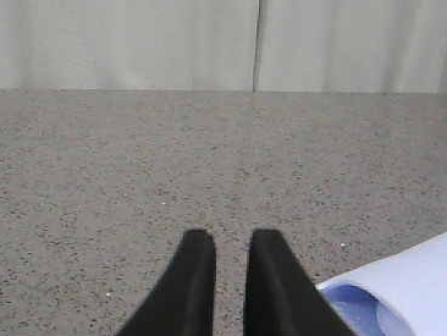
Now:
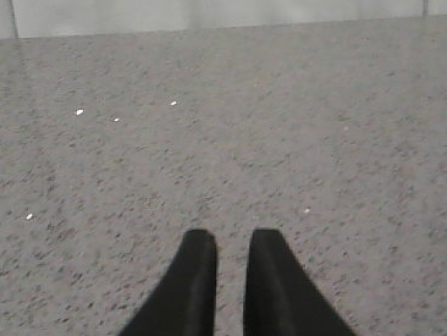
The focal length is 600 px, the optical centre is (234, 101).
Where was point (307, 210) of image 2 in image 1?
[108, 294]
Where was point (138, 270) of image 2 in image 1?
out of view
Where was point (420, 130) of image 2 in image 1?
[233, 206]
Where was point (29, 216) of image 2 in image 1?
out of view
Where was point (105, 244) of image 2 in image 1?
out of view
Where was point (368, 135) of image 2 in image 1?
[183, 210]
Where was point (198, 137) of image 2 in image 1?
[5, 210]
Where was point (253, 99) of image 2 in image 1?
[73, 169]
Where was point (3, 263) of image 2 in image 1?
out of view
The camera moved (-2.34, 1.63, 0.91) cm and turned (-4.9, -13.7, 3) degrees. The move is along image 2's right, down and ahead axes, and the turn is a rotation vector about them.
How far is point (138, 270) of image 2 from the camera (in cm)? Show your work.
Same point in image 1: out of view, so can't triangulate
Depth by eye ~ 29.5 cm
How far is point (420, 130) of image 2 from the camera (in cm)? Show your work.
Same point in image 1: (233, 206)
Lens distortion: small
With the camera's turn undone = (233, 206) rotated by (4.9, 13.7, -3) degrees = (383, 152)
Parallax in x = 383 - 420 = -37 px
Pixels from centre = 383 - 234 = 149 px
Depth = (focal length * move right - pixels from centre * move ahead) / parallax = (600 * (-2.34) - 149 * 0.91) / (-37) = (-1404 - 135.59) / (-37) = -1539.59 / (-37) = 41.6 cm
